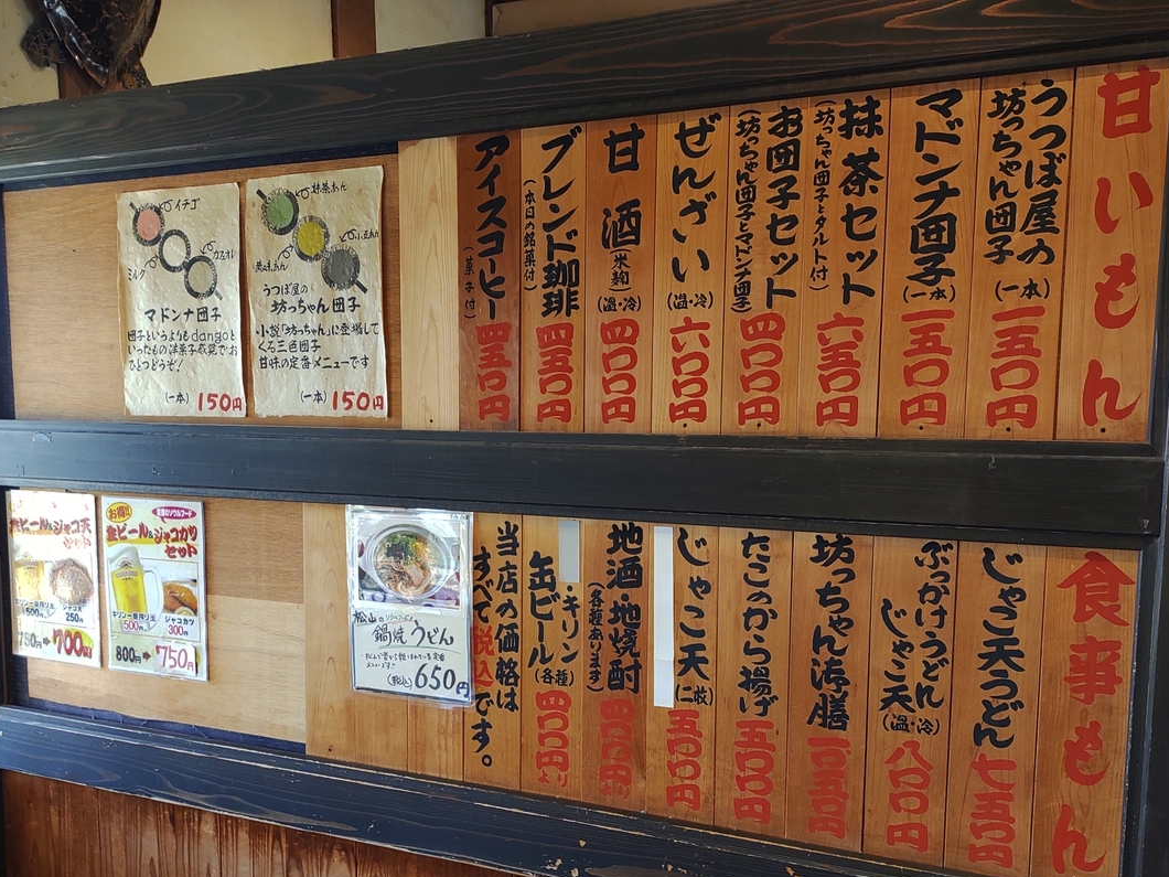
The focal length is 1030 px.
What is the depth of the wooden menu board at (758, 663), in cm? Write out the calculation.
Opposite edges: (756, 530), (750, 830)
Actual size ≈ 38.9 cm
Apparent size = √((756 − 750)² + (830 − 530)²) = 300 px
Distance from the camera = focal length × actual size / apparent size = 1030 × 38.9 / 300 = 133.6 cm
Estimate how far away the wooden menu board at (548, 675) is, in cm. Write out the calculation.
Opposite edges: (555, 518), (552, 795)
Actual size ≈ 38.9 cm
Apparent size = √((555 − 552)² + (795 − 518)²) = 277 px
Distance from the camera = focal length × actual size / apparent size = 1030 × 38.9 / 277 = 144.6 cm
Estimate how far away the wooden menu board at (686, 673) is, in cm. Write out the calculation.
Opposite edges: (684, 525), (678, 818)
Actual size ≈ 38.4 cm
Apparent size = √((684 − 678)² + (818 − 525)²) = 293 px
Distance from the camera = focal length × actual size / apparent size = 1030 × 38.4 / 293 = 135.0 cm
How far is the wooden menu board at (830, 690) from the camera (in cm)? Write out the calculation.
Opposite edges: (834, 533), (823, 845)
Actual size ≈ 39.2 cm
Apparent size = √((834 − 823)² + (845 − 533)²) = 312 px
Distance from the camera = focal length × actual size / apparent size = 1030 × 39.2 / 312 = 129.4 cm
